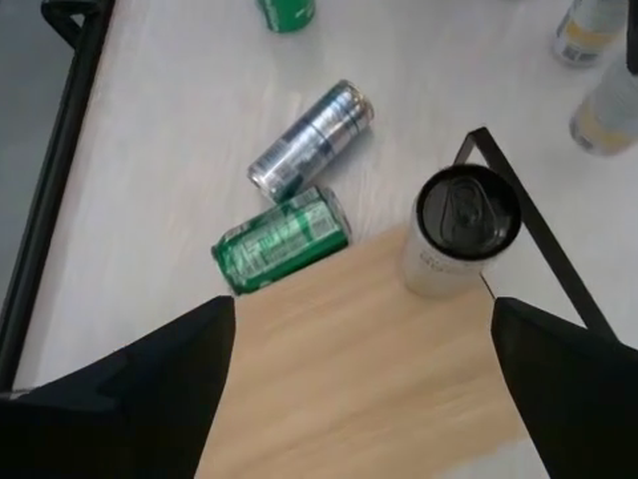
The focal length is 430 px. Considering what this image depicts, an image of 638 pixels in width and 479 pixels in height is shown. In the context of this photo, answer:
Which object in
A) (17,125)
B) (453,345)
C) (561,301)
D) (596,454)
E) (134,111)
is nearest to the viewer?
(596,454)

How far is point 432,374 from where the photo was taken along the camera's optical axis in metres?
0.352

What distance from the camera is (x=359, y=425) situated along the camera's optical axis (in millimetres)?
350

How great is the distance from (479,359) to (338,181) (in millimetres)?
219

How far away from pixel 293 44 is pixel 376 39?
97 mm

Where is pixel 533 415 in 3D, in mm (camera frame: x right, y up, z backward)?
(44, -36, -88)

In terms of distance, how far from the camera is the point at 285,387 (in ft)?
1.200

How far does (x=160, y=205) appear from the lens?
1.548 feet

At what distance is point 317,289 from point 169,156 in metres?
0.241

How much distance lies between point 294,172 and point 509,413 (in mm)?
276

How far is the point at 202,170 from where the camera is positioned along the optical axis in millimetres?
477

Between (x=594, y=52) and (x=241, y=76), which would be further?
(x=241, y=76)

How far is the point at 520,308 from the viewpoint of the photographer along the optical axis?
0.097 meters

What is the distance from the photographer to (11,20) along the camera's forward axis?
1.725 metres

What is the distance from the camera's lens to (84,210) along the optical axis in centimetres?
48.1

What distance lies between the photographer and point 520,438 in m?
0.329

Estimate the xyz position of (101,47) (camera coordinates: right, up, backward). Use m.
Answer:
(-0.274, 0.242, -0.534)

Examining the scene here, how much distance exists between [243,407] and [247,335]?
61 millimetres

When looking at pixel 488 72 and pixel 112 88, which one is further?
pixel 112 88

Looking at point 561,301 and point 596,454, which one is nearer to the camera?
point 596,454

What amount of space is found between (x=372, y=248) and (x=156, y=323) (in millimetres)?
237

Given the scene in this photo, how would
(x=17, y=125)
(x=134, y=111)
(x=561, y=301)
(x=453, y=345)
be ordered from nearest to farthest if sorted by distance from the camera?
(x=453, y=345), (x=561, y=301), (x=134, y=111), (x=17, y=125)

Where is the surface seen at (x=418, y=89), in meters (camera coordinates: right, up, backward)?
(0.107, 0.162, -0.469)
